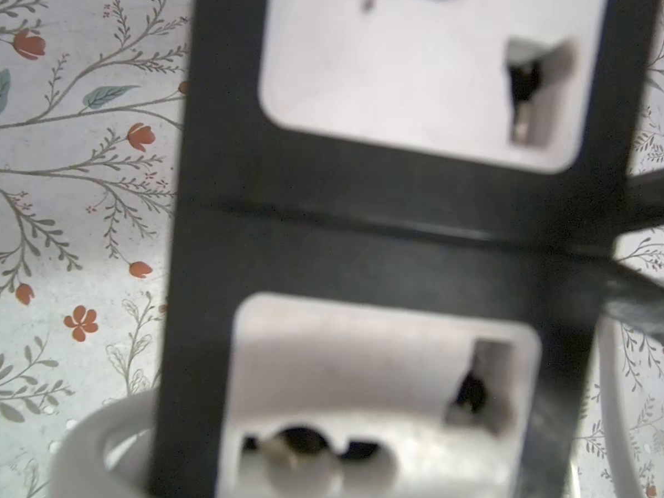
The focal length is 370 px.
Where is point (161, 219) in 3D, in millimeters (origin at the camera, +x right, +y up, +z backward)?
(-99, 16, -213)

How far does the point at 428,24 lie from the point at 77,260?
0.214 m

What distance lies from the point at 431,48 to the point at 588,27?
22mm

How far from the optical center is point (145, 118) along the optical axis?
0.218m

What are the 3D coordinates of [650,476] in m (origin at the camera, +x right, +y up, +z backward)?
(0.258, -0.172, -0.302)

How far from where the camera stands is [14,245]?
191 mm

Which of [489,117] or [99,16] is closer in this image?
[489,117]

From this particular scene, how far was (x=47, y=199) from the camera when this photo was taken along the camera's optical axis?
0.649 ft

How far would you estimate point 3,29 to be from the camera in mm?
201

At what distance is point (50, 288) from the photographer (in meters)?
0.193

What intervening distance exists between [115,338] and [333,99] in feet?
0.660

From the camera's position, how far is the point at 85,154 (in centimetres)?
20.6

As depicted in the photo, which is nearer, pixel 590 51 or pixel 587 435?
pixel 590 51

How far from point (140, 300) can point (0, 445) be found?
0.090 meters

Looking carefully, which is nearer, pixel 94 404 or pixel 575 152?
pixel 575 152

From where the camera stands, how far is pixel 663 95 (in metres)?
0.359

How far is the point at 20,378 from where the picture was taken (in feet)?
0.605

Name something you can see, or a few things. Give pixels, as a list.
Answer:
- strip [395,238]
